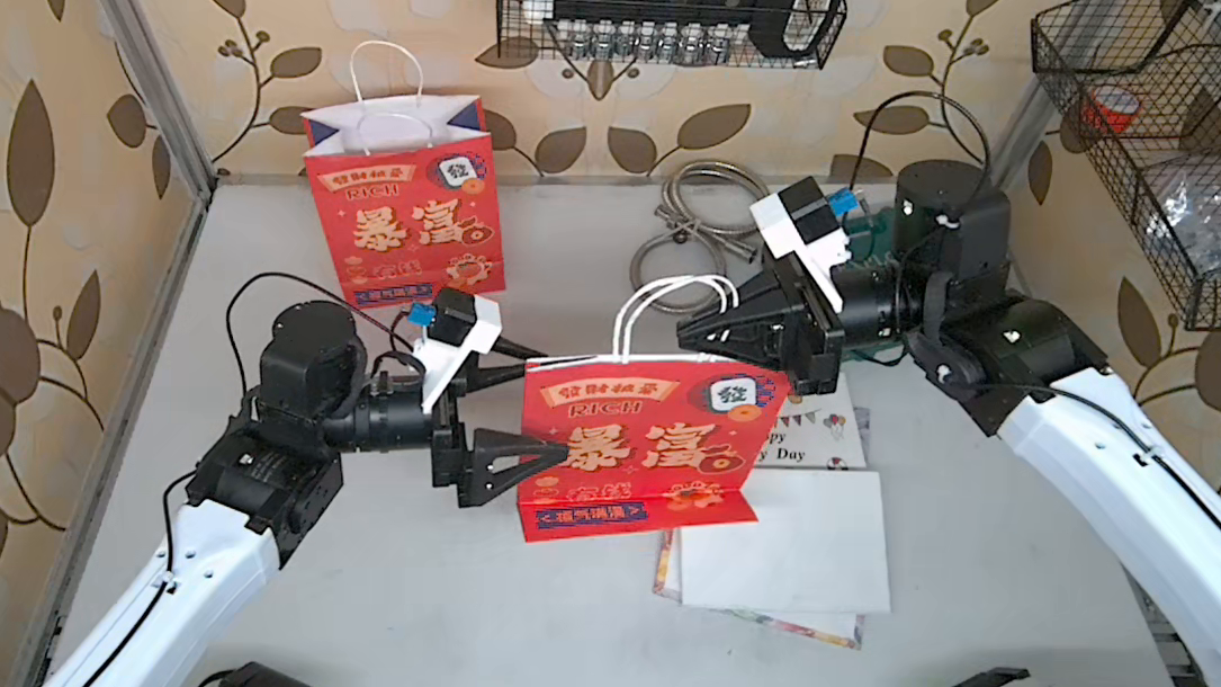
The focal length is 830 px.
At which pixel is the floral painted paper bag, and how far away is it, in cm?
(845, 628), 83.2 cm
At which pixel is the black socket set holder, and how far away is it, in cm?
(792, 3), 85.2 cm
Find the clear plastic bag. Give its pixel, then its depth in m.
(1201, 223), 0.713 m
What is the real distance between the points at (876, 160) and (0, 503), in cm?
118.7
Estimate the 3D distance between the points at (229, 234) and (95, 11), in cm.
34.7
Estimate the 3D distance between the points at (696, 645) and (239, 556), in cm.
50.5
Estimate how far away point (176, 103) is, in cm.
114.4
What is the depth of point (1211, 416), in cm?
87.1
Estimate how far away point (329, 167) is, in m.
0.917
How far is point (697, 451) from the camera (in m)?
0.715
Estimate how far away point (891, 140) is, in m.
1.196
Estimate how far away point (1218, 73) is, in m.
0.804
